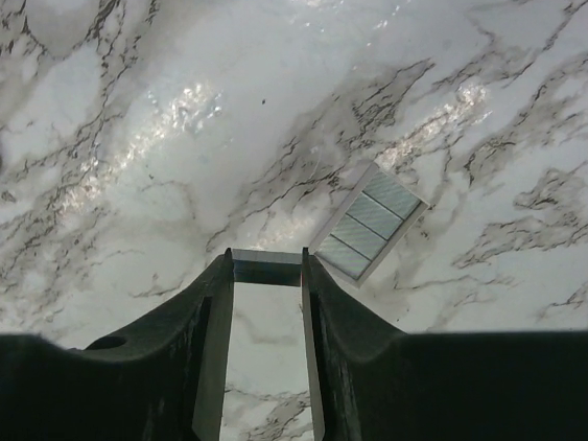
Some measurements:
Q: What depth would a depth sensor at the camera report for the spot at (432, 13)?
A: Around 17.0cm.
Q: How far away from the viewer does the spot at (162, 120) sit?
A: About 18.4cm.
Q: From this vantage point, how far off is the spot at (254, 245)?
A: 20.6cm from the camera.
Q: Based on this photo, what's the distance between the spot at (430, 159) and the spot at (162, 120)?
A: Straight line: 12.5cm.
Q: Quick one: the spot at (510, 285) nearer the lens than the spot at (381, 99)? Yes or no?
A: No.
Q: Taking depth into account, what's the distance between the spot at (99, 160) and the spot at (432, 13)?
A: approx 16.2cm
